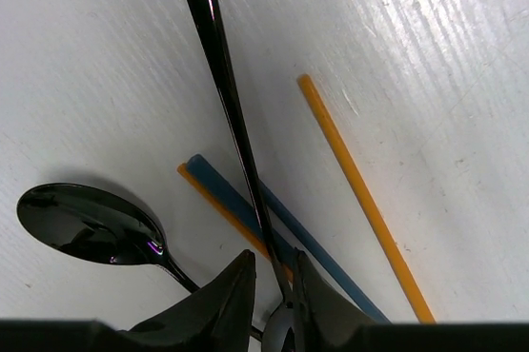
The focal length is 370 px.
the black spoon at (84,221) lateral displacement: 2.7in left
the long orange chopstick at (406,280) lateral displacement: 2.2in right
